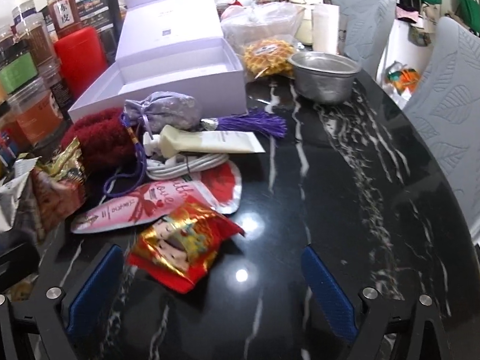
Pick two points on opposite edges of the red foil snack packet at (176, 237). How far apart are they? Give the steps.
Actual size ≈ 4.2 cm
Edge pixels: (158, 220), (209, 267)
Size in the image = √((209 - 158)² + (267 - 220)²) = 69 px
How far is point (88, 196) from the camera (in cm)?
20.3
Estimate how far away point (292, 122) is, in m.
0.238
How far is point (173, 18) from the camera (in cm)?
39.8
